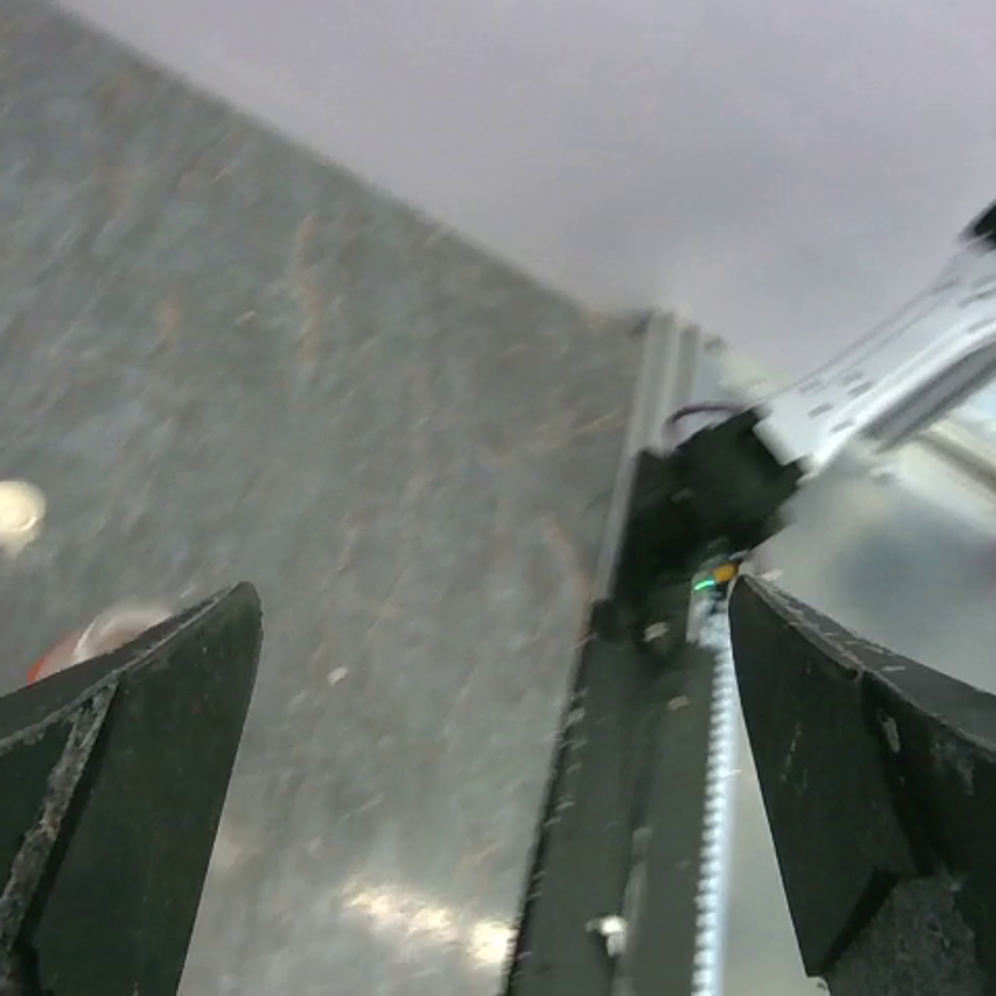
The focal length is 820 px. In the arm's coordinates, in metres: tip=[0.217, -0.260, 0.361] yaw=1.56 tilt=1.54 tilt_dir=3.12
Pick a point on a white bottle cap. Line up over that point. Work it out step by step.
White bottle cap: pixel (5, 517)
Going straight down, the gripper lands at: (233, 931)
Offset right in the image ≈ -0.162 m
Offset up in the image ≈ 0.182 m
Image right, in the arm's axes = (cos(yaw), sin(yaw)) = (cos(1.56), sin(1.56)) = (0.011, 1.000)
Image up, in the arm's axes = (-sin(yaw), cos(yaw)) = (-1.000, 0.011)
Move = offset right × image right + offset up × image up = -0.162 × (0.011, 1.000) + 0.182 × (-1.000, 0.011) = (-0.184, -0.160) m
New position = tip + move = (0.217, -0.260) + (-0.184, -0.160) = (0.033, -0.420) m
Length of the move = √((-0.184)² + (-0.160)²) = 0.244 m
Lined up before the move (within 0.02 m)? 0.244 ≥ 0.02, so no
